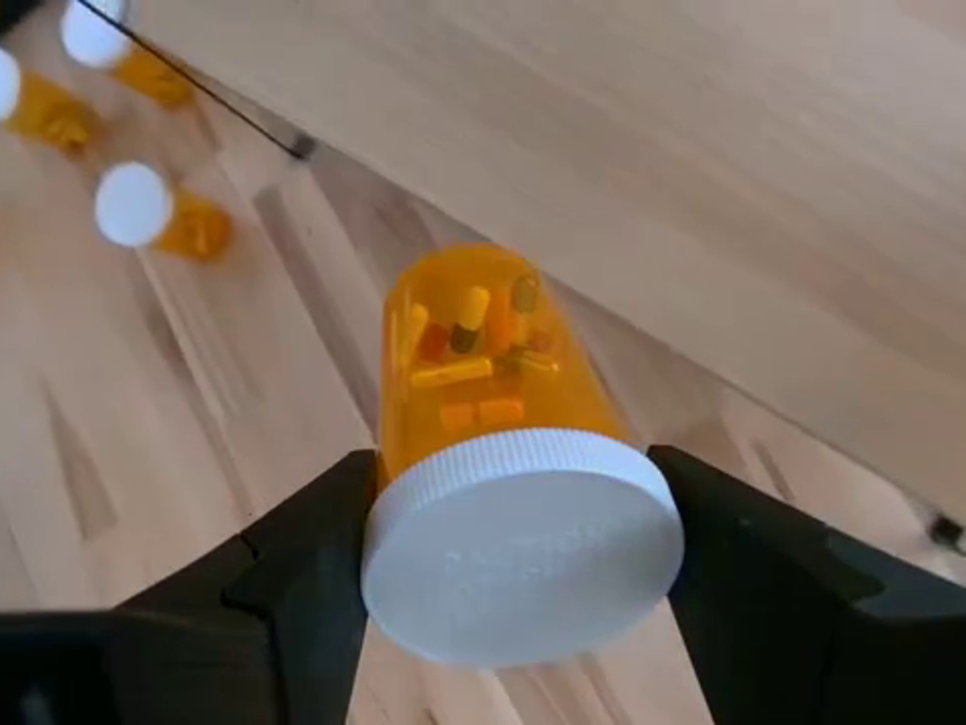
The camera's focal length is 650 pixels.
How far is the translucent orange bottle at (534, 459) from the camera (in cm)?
9.2
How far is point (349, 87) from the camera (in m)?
0.227
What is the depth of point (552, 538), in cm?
8.4
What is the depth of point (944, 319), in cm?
17.9
